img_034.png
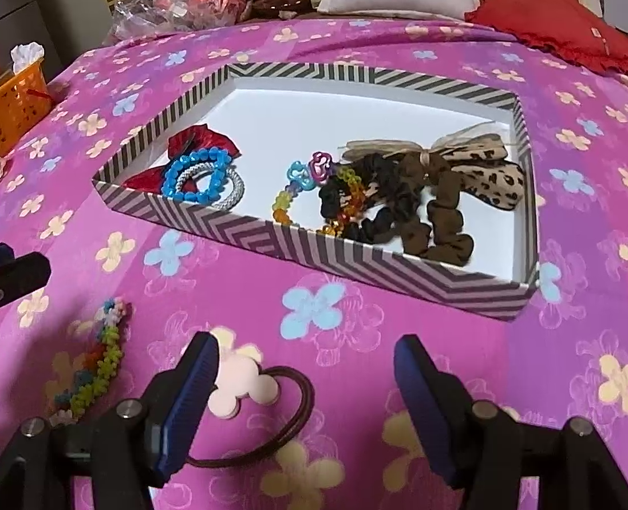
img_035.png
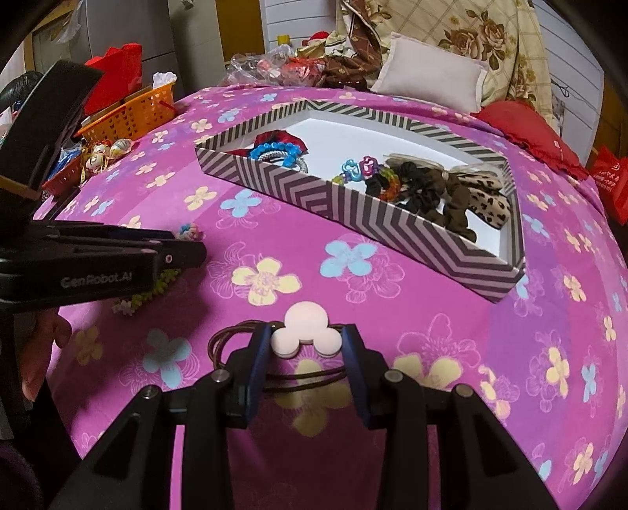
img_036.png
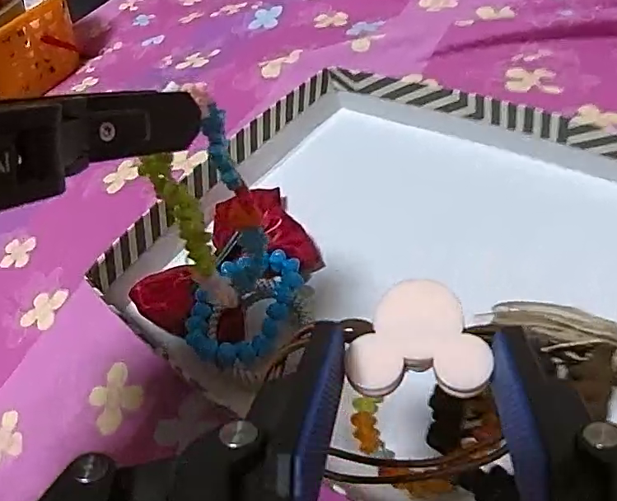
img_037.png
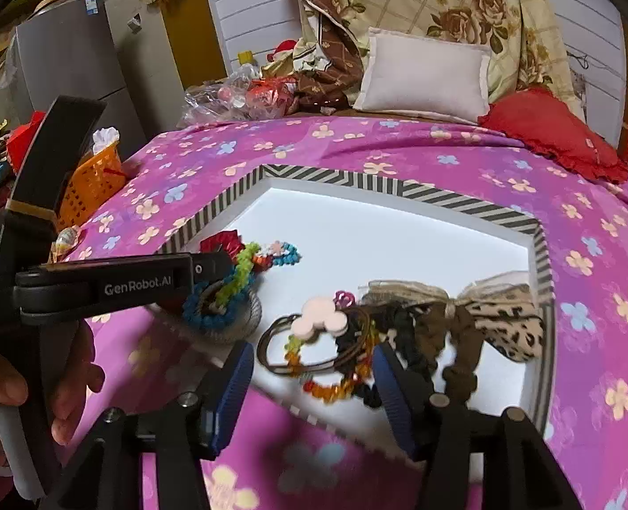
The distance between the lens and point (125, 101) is 101 centimeters.
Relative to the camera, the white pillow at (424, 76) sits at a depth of 62 centimeters.
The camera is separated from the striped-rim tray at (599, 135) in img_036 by 24 centimeters.
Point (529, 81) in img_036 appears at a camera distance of 34 centimeters.
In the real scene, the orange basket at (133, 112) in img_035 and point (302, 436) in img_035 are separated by 74 centimeters, point to point.
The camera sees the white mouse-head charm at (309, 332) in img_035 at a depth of 12 centimeters.
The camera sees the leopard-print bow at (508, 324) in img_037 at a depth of 14 centimeters.
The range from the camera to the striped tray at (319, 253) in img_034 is 19 centimeters.
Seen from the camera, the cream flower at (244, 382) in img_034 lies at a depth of 17 centimeters.
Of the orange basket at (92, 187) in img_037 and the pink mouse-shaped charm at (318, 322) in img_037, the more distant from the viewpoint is the orange basket.
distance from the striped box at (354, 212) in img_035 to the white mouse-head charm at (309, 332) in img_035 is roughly 9 centimeters
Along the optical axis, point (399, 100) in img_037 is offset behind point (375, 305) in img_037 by 49 centimeters.
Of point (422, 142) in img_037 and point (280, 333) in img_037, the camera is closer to point (280, 333) in img_037.
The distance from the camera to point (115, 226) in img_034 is 26 centimeters.
